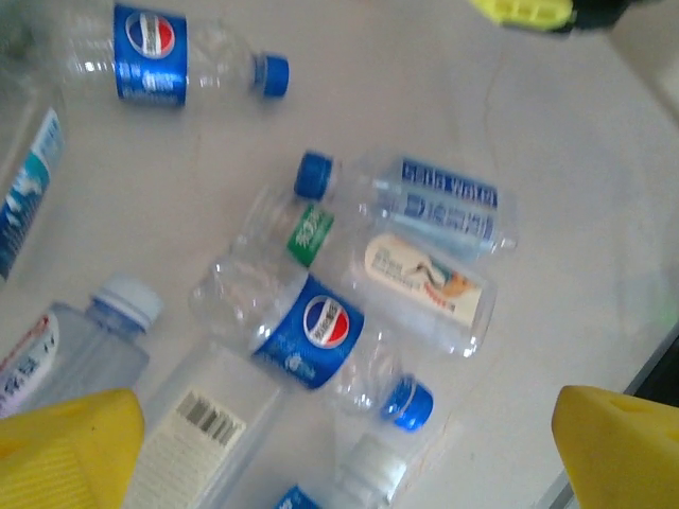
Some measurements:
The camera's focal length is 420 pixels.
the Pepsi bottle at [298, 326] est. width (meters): 0.05
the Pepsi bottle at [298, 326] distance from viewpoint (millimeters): 218
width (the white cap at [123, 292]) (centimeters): 2
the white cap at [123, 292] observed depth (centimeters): 21
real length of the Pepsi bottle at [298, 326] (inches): 6
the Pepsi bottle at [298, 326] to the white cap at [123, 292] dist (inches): 4
